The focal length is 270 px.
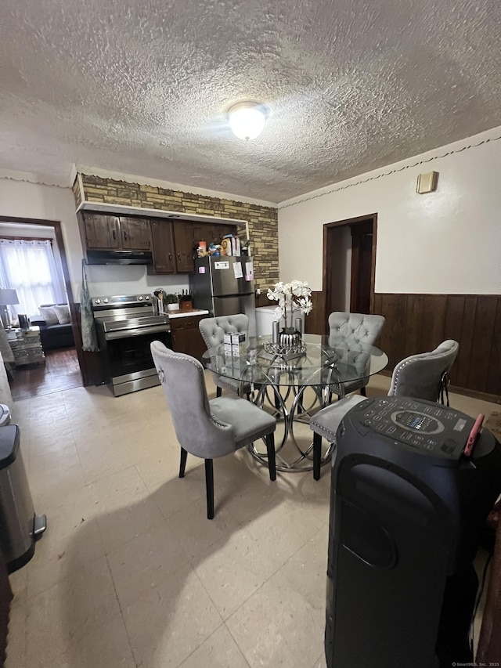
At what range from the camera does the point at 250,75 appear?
1.78 meters

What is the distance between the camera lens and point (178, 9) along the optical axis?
1.33m

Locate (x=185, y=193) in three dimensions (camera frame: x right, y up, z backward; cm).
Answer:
(-88, 193, -374)

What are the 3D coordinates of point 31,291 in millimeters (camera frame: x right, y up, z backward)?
(-5280, 1020, -6590)

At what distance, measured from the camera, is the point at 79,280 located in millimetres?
3512

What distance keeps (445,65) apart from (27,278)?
812 centimetres

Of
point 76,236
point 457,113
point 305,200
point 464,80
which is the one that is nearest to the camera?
point 464,80

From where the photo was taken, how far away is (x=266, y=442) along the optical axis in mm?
1767

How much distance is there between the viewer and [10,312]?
5988 mm

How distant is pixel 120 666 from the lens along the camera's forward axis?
98cm

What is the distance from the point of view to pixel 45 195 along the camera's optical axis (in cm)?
332

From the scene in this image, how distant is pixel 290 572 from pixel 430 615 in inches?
34.8

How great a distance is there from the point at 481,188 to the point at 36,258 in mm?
8418

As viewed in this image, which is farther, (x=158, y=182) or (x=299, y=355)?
(x=158, y=182)

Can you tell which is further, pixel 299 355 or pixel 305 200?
pixel 305 200

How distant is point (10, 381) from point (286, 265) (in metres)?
4.67

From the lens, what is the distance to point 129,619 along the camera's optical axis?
1.12m

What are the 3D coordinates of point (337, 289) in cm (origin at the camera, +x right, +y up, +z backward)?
(156, 80, -489)

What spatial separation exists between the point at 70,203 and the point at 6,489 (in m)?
3.43

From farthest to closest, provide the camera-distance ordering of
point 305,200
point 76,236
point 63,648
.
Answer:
point 305,200, point 76,236, point 63,648

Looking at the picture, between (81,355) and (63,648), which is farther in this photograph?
(81,355)

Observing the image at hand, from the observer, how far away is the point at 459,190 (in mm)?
2820

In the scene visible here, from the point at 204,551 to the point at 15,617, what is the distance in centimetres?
79
